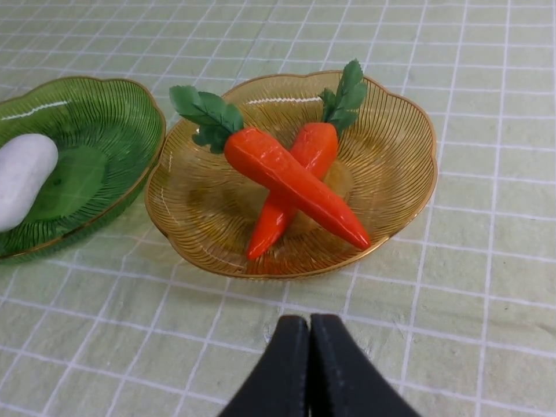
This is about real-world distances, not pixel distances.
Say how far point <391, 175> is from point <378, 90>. 0.091 meters
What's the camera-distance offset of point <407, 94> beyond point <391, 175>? 0.079 meters
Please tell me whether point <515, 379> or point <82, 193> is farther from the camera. Point <82, 193>
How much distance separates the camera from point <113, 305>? 0.434 meters
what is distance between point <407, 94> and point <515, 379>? 0.311 meters
